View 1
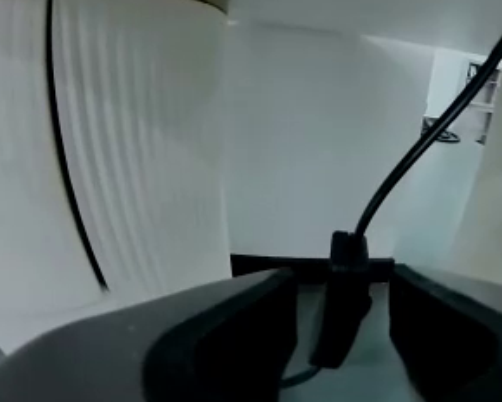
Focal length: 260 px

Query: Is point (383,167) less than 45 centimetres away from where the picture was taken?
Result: no
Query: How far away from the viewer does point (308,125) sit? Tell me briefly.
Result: Point (308,125) sits 59.8 centimetres from the camera.
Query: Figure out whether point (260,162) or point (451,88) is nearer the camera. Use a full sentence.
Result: When point (451,88) and point (260,162) are compared by distance to the camera, the closer is point (260,162).
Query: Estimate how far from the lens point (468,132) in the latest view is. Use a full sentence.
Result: The camera is separated from point (468,132) in the latest view by 273.6 centimetres.
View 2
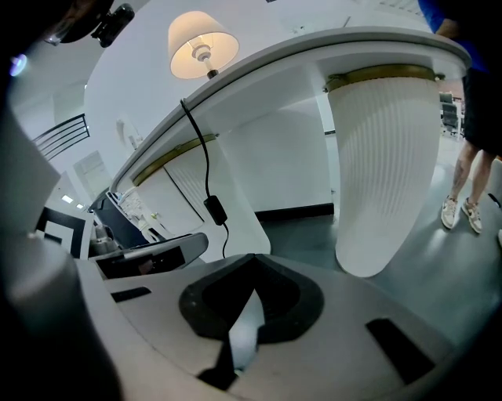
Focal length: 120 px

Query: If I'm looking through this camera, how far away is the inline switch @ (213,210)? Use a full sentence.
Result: The inline switch @ (213,210) lies at roughly 22.1 centimetres from the camera.
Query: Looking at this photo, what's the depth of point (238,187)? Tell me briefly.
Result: Point (238,187) has a depth from the camera of 53.0 centimetres.
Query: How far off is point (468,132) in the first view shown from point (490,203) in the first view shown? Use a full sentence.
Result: A straight line from point (490,203) in the first view shown to point (468,132) in the first view shown would be 371.8 centimetres long.
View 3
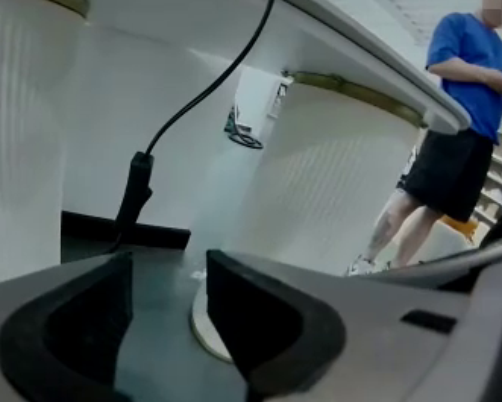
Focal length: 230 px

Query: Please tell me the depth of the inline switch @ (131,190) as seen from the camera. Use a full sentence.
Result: From the viewpoint of this photo, the inline switch @ (131,190) is 14.0 centimetres away.
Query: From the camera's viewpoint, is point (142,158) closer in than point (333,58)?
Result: yes
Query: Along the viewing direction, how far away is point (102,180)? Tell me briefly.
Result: The scene depth at point (102,180) is 64.3 centimetres.
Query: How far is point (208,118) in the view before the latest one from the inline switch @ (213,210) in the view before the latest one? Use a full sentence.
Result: Going straight from point (208,118) in the view before the latest one to the inline switch @ (213,210) in the view before the latest one covers 18.3 centimetres.
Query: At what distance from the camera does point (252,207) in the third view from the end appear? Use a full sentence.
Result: The distance between the lens and point (252,207) in the third view from the end is 73.5 centimetres.
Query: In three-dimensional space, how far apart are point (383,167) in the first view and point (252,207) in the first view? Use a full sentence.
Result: Measured point to point, point (383,167) in the first view and point (252,207) in the first view are 37.1 centimetres apart.
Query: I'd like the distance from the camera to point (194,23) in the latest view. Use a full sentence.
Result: The range from the camera to point (194,23) in the latest view is 24.8 centimetres.
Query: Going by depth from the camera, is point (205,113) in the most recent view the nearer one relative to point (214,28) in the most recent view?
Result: no
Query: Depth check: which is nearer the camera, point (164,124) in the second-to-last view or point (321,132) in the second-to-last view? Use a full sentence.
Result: Looking at point (164,124) in the second-to-last view and point (321,132) in the second-to-last view, the camera sits closer to point (164,124) in the second-to-last view.
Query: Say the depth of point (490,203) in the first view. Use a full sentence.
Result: From the lens, point (490,203) in the first view is about 28.5 centimetres away.
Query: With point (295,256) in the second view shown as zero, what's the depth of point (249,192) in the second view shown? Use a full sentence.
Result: The extra depth of point (249,192) in the second view shown over point (295,256) in the second view shown is 24.2 centimetres.
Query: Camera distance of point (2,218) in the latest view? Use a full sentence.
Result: Looking through the camera, point (2,218) in the latest view is about 18.4 centimetres away.
